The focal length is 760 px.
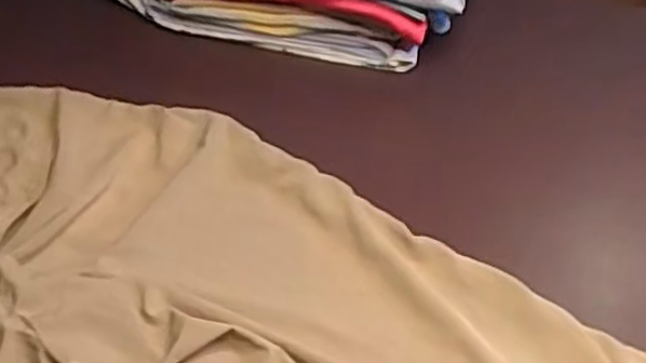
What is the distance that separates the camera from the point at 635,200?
2.824 ft

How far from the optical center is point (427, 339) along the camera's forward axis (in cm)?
53.5

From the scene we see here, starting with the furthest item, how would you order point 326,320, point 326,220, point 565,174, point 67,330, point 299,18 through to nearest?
1. point 565,174
2. point 299,18
3. point 326,220
4. point 326,320
5. point 67,330

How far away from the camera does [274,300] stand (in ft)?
1.83

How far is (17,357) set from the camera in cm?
49.0

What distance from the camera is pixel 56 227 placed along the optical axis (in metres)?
0.58

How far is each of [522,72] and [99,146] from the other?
0.41 metres

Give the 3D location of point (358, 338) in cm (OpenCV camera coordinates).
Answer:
(2.5, 11.0, 53.5)

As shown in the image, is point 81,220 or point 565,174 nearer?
point 81,220

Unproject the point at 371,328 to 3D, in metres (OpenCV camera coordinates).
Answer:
(0.035, 0.105, 0.541)

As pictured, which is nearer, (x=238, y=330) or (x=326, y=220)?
(x=238, y=330)

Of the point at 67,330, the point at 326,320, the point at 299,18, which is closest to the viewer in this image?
the point at 67,330

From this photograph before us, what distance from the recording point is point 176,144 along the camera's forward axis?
65.2cm

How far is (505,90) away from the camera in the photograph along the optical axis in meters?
0.74

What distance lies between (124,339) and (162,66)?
390 mm

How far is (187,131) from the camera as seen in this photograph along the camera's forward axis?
0.65 m

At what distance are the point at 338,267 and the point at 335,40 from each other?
268 millimetres

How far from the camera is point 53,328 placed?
0.49 meters

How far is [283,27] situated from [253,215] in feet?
0.73

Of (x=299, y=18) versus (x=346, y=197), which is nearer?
(x=346, y=197)

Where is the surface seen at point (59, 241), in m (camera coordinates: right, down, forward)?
(-0.203, 0.046, 0.601)

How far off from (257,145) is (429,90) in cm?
20.9

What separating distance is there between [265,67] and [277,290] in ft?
0.96
